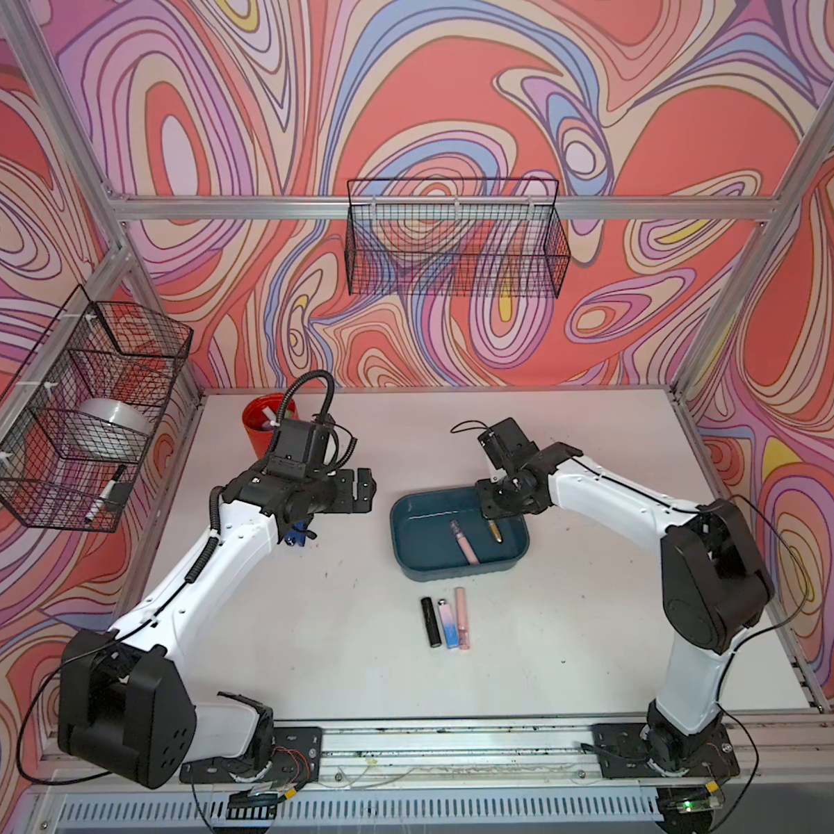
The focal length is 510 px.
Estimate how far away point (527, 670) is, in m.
0.830
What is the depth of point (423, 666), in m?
0.849
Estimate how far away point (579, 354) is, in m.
1.195
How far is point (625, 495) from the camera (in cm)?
57.7
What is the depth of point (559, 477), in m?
0.641
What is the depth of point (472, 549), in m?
0.950
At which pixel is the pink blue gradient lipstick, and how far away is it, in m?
(450, 627), 0.857 m
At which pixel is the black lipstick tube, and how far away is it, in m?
(432, 627), 0.858 m
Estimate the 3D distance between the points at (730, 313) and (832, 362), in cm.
30.4
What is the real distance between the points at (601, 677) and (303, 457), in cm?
60.7
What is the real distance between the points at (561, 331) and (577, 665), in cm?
69.2
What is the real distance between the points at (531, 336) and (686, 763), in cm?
82.6
